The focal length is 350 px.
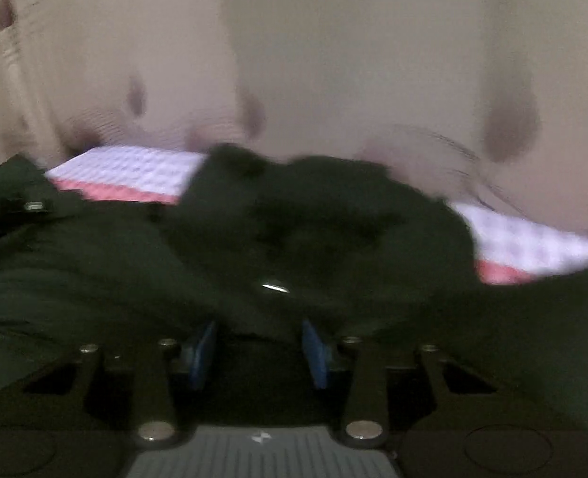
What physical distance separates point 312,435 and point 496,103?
0.236 meters

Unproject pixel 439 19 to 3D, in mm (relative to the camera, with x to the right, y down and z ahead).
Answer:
(106, -152, 198)

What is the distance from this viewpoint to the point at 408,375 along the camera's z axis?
78 millimetres

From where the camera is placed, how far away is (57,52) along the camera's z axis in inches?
16.26

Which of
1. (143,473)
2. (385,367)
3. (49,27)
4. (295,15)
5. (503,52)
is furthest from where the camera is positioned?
(49,27)

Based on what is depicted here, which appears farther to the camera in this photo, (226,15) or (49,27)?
(49,27)

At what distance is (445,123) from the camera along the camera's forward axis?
242 millimetres

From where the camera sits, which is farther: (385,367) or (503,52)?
(503,52)

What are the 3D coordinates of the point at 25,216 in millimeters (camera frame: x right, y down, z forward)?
(-168, -15, 176)

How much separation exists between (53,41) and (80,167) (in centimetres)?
22.2

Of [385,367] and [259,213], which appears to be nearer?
[385,367]

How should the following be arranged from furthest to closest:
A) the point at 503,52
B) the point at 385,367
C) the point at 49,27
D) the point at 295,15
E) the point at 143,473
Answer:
the point at 49,27 → the point at 295,15 → the point at 503,52 → the point at 385,367 → the point at 143,473

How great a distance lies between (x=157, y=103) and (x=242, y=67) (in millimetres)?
167

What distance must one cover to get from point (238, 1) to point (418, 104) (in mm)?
174

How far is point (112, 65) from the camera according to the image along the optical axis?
1.339ft

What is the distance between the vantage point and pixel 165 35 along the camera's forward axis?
33.7cm

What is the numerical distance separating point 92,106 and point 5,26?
25.8 centimetres

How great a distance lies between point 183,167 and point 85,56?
26.7 cm

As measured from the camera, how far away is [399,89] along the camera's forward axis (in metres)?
0.249

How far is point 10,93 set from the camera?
0.463 metres

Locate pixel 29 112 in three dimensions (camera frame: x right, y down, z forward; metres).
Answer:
(-0.483, -0.239, 0.489)

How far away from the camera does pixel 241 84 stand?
0.312m

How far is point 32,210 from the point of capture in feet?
0.588
